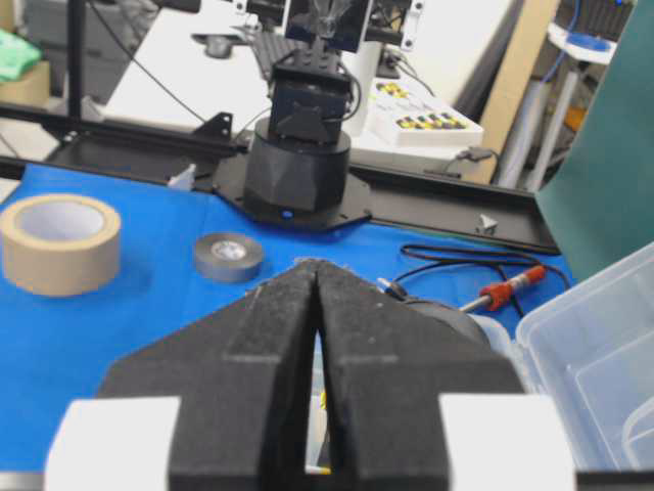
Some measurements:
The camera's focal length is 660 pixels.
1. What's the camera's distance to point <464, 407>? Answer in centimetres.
8.0
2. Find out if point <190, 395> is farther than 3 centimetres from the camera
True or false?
true
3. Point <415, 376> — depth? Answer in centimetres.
8.5
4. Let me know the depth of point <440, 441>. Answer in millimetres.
78
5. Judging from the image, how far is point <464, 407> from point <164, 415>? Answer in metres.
0.036
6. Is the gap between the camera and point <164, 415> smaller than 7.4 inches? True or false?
true
